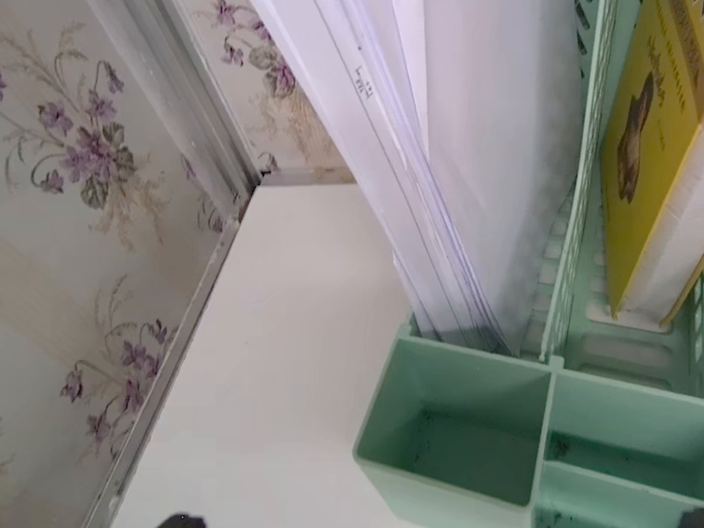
Query: which is nearer, the spot at (441,56) or the spot at (91,66)
Result: Going with the spot at (441,56).
Query: which is nearer, the spot at (638,291) or the spot at (273,407)
Result: Going with the spot at (638,291).
Query: which is nearer, the spot at (681,39) or the spot at (73,234)
Result: Going with the spot at (681,39).
Query: 20cm — is the spot at (212,324) closer than that to the camera?
Result: No
Query: Between the spot at (212,324) and the spot at (273,407), what's the distance?
Result: It's about 9.9cm.
